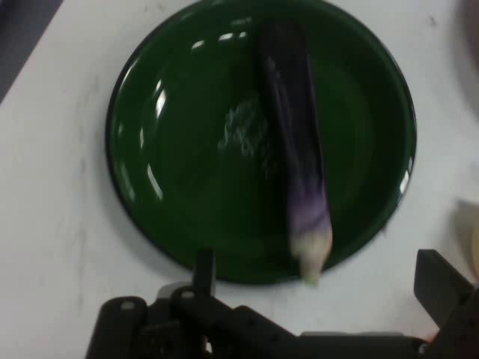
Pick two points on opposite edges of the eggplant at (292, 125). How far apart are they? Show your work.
Real size: about 19.4 cm
Edge pixels: (278, 22), (315, 283)
Size in pixels = sqrt((315 - 278)^2 + (283 - 22)^2) = 264 px
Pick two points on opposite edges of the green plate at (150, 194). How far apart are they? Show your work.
Real size: about 22.3 cm
Edge pixels: (105, 142), (415, 142)
Size in pixels = 415 - 105 = 310 px
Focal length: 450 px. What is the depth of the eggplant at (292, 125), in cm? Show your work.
Distance = focal length * real size / size in pixels = 450 * 19.4 / 264 = 33.1 cm
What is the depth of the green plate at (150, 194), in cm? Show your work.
Distance = focal length * real size / size in pixels = 450 * 22.3 / 310 = 32.4 cm
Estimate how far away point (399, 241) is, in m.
0.332
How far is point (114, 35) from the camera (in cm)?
38.3
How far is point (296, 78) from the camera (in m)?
0.331
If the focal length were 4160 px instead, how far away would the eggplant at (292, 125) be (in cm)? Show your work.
Distance = focal length * real size / size in pixels = 4160 * 19.4 / 264 = 305.7 cm
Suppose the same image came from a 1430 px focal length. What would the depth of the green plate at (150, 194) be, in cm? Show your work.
Distance = focal length * real size / size in pixels = 1430 * 22.3 / 310 = 102.9 cm
